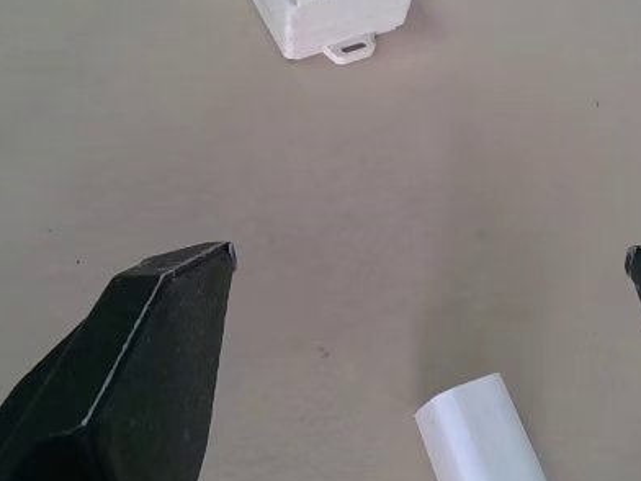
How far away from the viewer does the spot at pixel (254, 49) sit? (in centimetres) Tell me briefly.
Estimated at 26.1 cm.
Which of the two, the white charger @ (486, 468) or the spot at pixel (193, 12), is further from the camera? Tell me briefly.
The spot at pixel (193, 12), by depth.
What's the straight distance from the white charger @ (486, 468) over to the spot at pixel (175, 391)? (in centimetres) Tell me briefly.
About 11.8 cm.
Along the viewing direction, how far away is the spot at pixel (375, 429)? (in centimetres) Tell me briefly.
Its depth is about 20.8 cm.
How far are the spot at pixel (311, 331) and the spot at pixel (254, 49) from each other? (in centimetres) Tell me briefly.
Around 11.7 cm.
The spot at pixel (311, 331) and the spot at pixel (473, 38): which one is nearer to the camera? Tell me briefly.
The spot at pixel (311, 331) is nearer the lens.
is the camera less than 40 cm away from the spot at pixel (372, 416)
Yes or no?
yes
